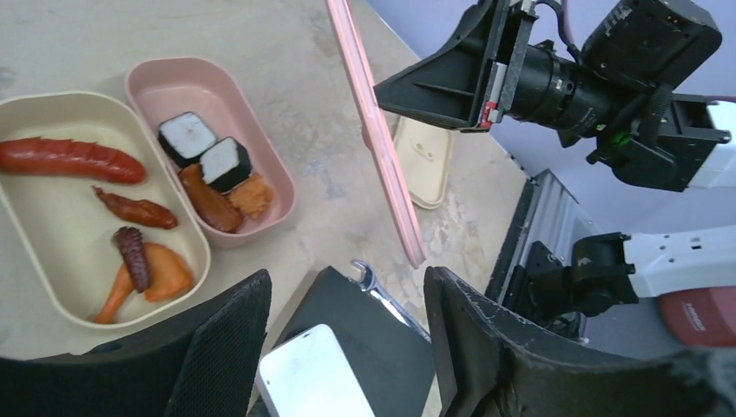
[INFO] 3D dist the lid at (x=383, y=148) to the pink tub at (x=174, y=87): 28.5 centimetres
[INFO] the cream tub at (x=52, y=216) to the lid at (x=383, y=148) depth separation: 7.4 centimetres
[INFO] distance camera to the spot at pixel (x=544, y=310): 52.3 centimetres
[INFO] camera-to-pink tub at (x=174, y=87) distance: 37.8 centimetres
[INFO] d(the spot at pixel (x=699, y=248), the spot at pixel (x=544, y=310)): 19.5 centimetres
[INFO] the red sausage at (x=69, y=159) depth estimate: 28.4 centimetres
